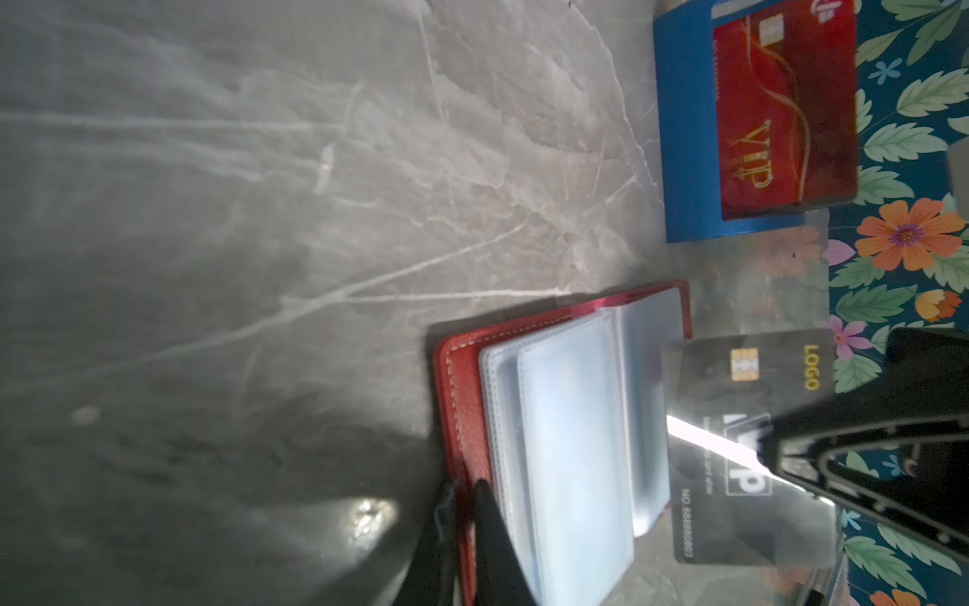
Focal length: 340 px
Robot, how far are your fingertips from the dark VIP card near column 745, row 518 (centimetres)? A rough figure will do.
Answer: From the fingertips, the distance to the dark VIP card near column 745, row 518 comes to 11 cm.
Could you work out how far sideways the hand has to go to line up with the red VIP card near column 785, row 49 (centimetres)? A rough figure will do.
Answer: To be in line with the red VIP card near column 785, row 49, the fingertips should slide 14 cm right.
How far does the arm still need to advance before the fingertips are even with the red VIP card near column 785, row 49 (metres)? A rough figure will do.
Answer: The gripper's remaining advance to be level with the red VIP card near column 785, row 49 is 0.12 m.
